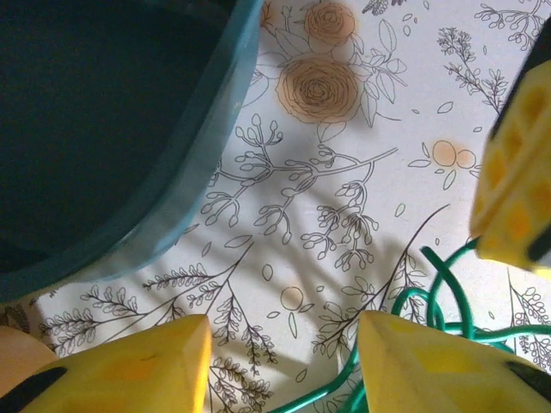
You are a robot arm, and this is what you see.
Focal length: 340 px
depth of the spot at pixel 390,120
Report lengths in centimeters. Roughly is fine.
15 centimeters

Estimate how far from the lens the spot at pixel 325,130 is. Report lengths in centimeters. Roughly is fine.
15 centimeters

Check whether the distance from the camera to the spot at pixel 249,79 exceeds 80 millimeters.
Yes

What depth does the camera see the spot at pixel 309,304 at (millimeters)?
130 millimeters

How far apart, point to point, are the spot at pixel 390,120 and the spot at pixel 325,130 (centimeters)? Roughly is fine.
3 centimeters

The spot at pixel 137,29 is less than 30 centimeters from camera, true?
Yes

